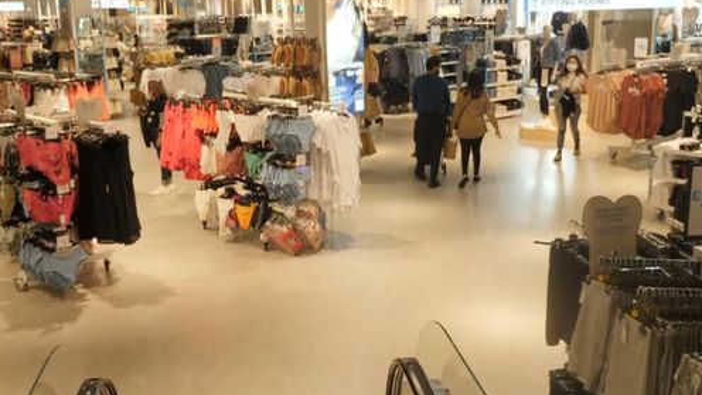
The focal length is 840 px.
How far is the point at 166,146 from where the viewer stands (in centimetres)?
892

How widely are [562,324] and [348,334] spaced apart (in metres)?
2.41

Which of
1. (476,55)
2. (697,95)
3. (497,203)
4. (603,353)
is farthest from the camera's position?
(476,55)

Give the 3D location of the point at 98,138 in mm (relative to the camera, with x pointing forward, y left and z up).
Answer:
(6919, 2096, 493)

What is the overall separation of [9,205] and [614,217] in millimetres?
5033

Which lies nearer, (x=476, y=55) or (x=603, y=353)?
(x=603, y=353)

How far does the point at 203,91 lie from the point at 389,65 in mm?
4205

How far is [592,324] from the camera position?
3407 millimetres

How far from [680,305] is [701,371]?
1.38 ft

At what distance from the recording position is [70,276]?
6.94 metres

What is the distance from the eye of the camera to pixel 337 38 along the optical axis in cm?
1105

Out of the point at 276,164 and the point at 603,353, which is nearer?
the point at 603,353

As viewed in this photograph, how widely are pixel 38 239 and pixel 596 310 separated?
16.9 feet

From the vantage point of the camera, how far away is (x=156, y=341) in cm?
609

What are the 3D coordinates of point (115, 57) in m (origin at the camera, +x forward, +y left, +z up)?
(20.28, 5.74, 3.41)

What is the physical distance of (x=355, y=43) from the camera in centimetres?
1138

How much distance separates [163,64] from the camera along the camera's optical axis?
14790 mm

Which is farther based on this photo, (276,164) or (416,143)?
(416,143)

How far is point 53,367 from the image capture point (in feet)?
18.5

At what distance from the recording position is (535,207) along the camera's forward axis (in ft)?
31.3

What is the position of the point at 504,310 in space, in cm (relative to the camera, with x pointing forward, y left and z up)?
(652, -118, -87)

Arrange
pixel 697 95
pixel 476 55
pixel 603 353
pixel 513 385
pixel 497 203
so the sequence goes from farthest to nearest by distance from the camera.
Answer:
1. pixel 476 55
2. pixel 697 95
3. pixel 497 203
4. pixel 513 385
5. pixel 603 353

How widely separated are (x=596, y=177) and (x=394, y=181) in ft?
8.63
